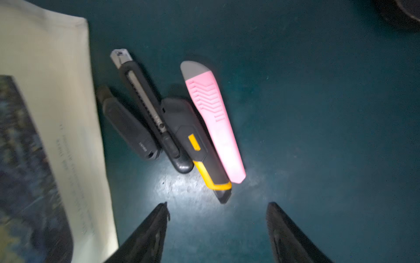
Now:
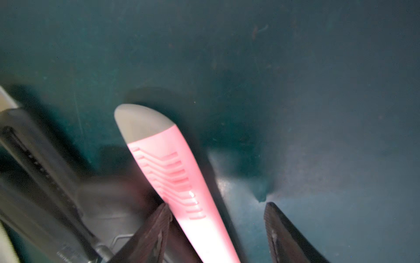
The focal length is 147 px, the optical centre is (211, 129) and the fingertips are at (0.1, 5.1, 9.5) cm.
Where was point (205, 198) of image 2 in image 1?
[224, 109]
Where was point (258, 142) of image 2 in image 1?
[252, 84]
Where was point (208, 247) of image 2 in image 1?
[223, 136]
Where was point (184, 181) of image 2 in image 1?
[215, 98]
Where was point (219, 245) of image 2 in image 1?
[229, 137]
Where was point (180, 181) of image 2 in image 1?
[213, 99]
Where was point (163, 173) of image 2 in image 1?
[205, 95]
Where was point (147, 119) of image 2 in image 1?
[200, 66]
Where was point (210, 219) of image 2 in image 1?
[226, 120]
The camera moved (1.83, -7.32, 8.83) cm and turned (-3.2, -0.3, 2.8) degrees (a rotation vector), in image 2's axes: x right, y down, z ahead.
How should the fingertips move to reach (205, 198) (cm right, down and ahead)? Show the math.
Match in image 1: (224, 109)
Lens distortion: small, but non-square pixels can throw off triangulation
Depth by eye ≈ 9.0 cm
Right of the camera ≈ -0.4 cm
Down from the camera ≈ 3.9 cm
Offset = (right, down, depth) - fingertips = (-0.4, 3.9, 9.0) - (0.1, 5.1, 9.5) = (-0.5, -1.2, -0.5) cm
Would closing now pinch that exact spot? maybe
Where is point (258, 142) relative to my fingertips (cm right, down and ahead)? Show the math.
Match in image 1: (252, 84)
Lens distortion: small, but non-square pixels can throw off triangulation
Depth by eye ≈ 9.4 cm
Right of the camera = (x - centre x) × depth / focal length = (258 - 211) × 9.4 / 147 = 3.0 cm
Down from the camera = (y - centre y) × depth / focal length = (142 - 129) × 9.4 / 147 = 0.8 cm
Offset = (right, down, depth) - fingertips = (3.0, 0.8, 9.4) - (0.1, 5.1, 9.5) = (2.9, -4.3, -0.1) cm
Would closing now pinch that exact spot? no
